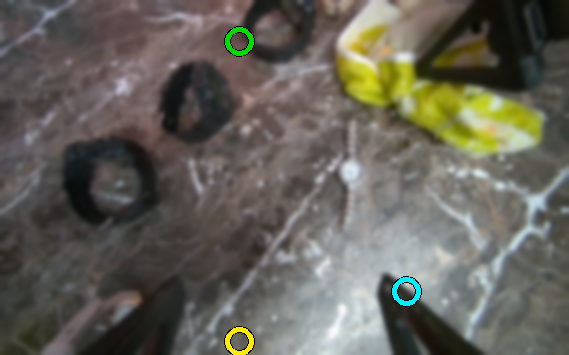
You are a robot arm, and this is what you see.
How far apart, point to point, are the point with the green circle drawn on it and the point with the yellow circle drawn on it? About 30 cm
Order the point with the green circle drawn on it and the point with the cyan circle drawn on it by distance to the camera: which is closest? The point with the cyan circle drawn on it
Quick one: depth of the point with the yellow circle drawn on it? About 18 cm
